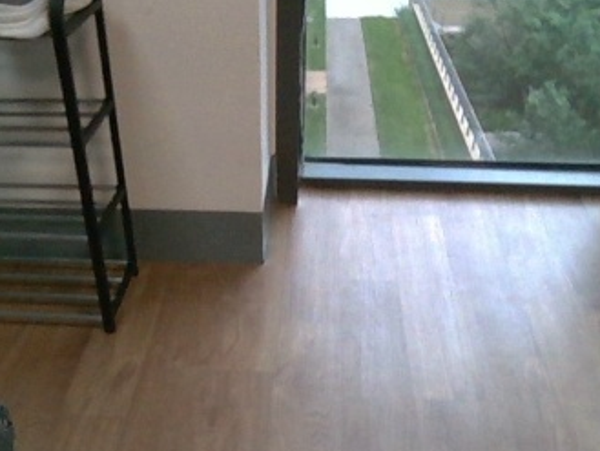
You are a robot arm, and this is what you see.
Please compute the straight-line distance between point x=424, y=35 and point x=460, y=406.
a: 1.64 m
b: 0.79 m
b

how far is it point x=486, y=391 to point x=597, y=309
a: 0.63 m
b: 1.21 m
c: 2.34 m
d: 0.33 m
d

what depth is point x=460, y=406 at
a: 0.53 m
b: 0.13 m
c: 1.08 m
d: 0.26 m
c

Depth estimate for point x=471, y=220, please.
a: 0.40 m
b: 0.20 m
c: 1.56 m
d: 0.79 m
c

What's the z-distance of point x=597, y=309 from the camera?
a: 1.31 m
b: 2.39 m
a

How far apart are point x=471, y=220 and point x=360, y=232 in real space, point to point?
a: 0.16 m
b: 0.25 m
b

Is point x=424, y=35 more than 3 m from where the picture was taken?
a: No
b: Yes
a

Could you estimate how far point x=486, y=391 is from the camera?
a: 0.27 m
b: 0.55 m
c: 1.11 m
c

